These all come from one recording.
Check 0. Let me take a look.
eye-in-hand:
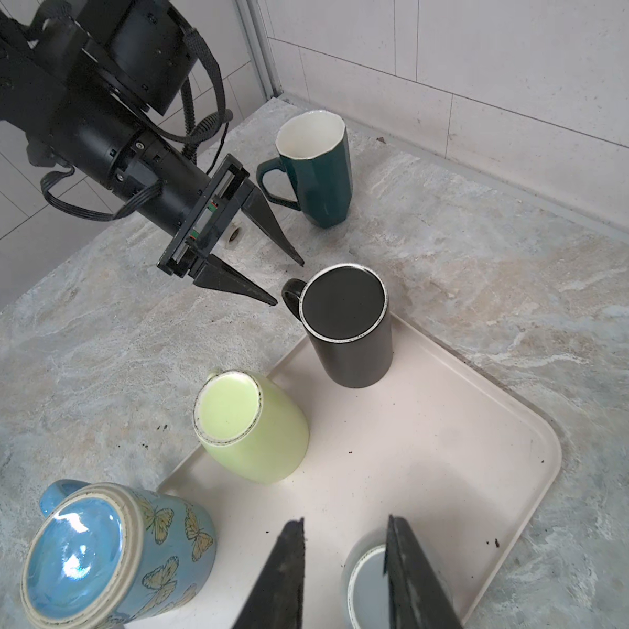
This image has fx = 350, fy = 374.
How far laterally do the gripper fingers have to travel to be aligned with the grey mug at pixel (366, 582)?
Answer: 0.6 inches to the right
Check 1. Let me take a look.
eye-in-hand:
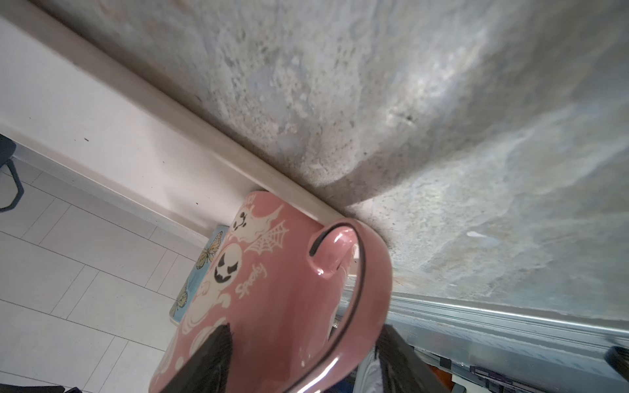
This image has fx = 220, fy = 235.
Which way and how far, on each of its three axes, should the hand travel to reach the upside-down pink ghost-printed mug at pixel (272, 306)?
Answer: 0.5 inches to the left; 0.2 inches up; 0.5 inches forward
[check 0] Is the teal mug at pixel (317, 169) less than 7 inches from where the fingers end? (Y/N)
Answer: N
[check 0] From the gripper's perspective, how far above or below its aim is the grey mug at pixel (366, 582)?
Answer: 5.0 inches down
